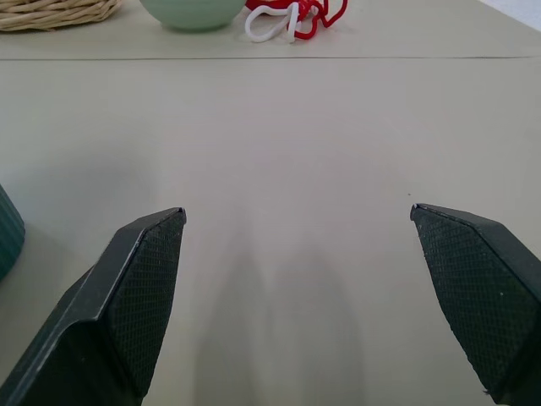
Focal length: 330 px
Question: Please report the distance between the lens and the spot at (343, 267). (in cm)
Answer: Depth: 13 centimeters.

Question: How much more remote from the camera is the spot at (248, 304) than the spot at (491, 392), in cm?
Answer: Just about 6 centimeters.

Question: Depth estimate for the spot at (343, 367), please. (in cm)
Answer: Estimated at 11 centimeters.

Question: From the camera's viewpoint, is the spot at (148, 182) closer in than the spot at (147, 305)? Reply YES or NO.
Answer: NO

